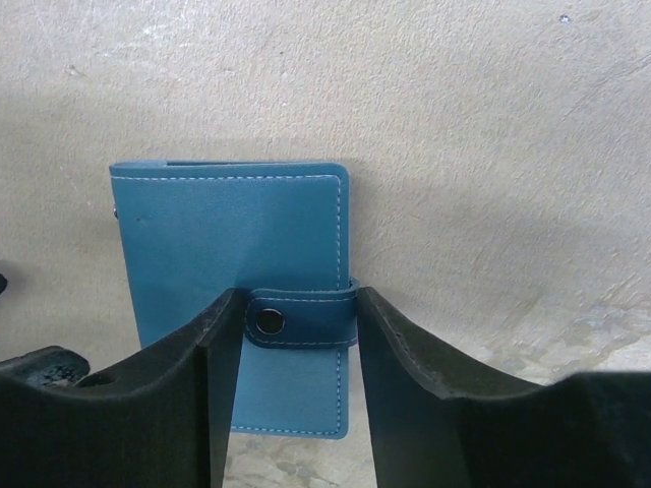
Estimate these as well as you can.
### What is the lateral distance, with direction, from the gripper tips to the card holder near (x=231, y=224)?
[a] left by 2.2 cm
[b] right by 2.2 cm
[a]

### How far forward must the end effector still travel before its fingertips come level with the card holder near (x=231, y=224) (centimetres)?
1.5 cm

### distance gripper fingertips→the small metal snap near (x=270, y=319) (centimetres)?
1.3 cm

